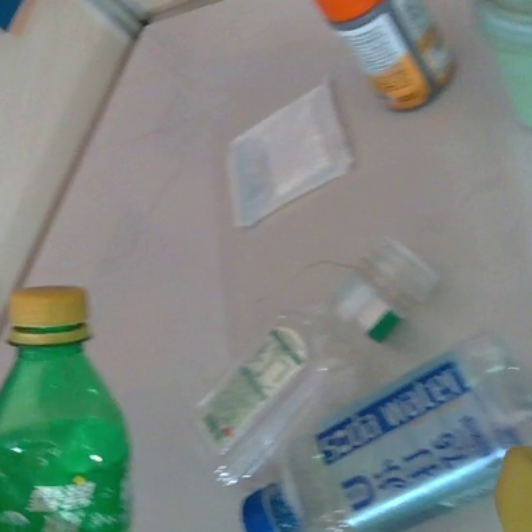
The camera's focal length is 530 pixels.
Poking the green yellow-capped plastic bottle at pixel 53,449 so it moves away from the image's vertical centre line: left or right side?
Right
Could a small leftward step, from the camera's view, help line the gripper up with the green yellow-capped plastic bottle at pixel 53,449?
Yes
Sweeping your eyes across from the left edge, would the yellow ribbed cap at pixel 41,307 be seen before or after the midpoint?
Before
